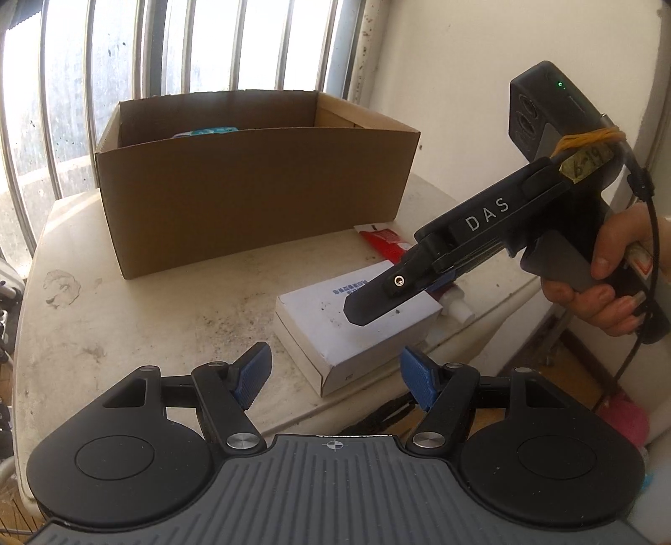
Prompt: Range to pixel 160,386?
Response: 3.2 inches

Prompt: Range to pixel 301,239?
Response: 12.1 inches

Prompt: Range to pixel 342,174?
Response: 11.0 inches

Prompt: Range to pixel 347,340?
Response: 7.0 inches

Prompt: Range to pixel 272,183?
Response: 9.8 inches

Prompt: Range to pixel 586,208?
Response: 3.9 inches

